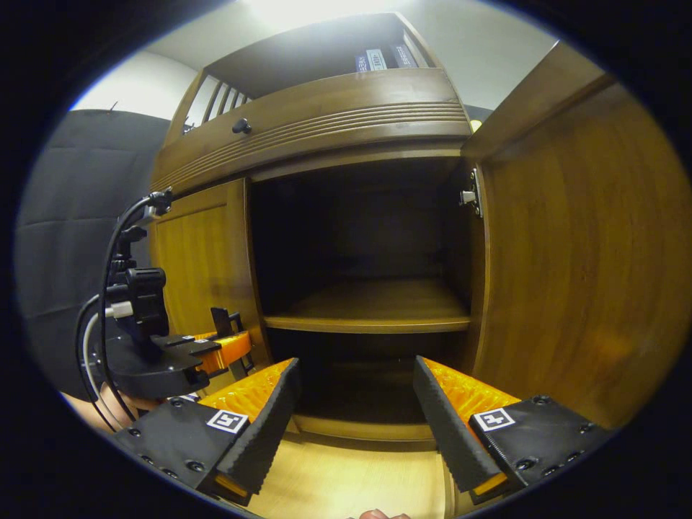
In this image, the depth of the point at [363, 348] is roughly 0.64 metres.
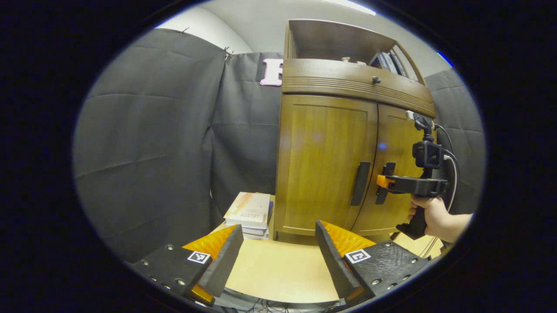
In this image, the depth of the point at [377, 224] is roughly 0.37 metres.
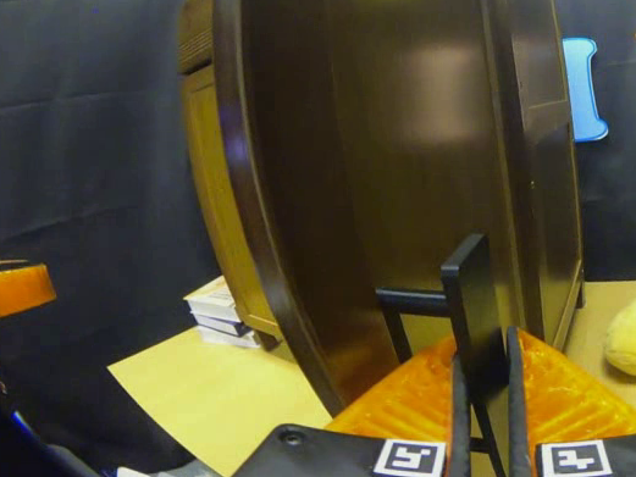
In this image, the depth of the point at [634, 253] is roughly 0.79 metres.
